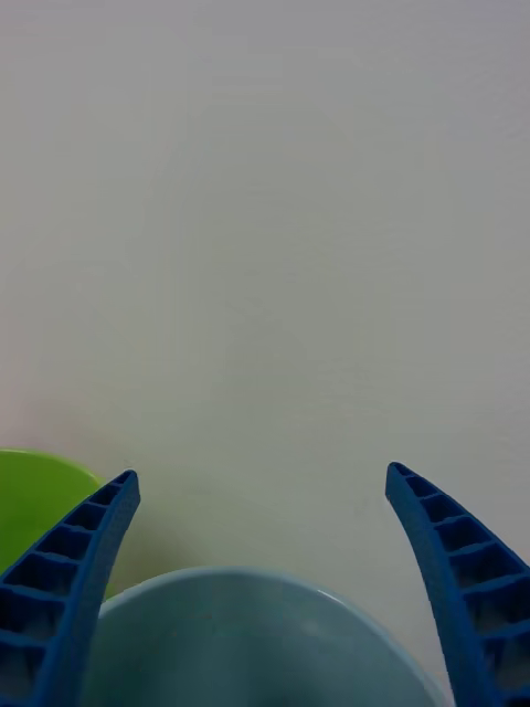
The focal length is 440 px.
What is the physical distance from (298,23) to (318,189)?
0.357ft

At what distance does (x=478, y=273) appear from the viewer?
0.931 ft

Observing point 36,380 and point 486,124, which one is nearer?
point 486,124

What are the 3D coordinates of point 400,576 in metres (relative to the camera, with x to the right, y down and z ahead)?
(0.105, 0.165, 0.323)

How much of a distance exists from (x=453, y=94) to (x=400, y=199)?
6.9cm

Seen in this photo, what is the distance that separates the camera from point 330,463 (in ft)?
1.086

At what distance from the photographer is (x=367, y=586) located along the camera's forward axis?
1.094ft

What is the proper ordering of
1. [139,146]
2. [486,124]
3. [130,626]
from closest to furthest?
[130,626], [486,124], [139,146]

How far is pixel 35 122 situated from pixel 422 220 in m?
0.321

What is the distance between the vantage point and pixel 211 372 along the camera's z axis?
1.147ft

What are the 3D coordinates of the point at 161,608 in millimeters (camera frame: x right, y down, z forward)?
(-47, 120, 205)

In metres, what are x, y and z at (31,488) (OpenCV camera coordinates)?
(-0.154, 0.089, 0.290)

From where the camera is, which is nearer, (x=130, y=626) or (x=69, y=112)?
(x=130, y=626)

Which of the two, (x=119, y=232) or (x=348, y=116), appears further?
(x=119, y=232)

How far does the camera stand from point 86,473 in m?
0.278

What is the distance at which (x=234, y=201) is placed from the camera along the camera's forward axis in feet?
1.058

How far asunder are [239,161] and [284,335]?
0.432 ft

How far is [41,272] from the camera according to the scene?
0.397 metres

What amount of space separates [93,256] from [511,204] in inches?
12.55

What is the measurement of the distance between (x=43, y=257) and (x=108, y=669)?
332 millimetres

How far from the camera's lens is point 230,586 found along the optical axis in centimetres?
21.6

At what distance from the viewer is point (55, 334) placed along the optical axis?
1.320ft

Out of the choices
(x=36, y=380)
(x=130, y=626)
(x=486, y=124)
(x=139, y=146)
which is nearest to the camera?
(x=130, y=626)
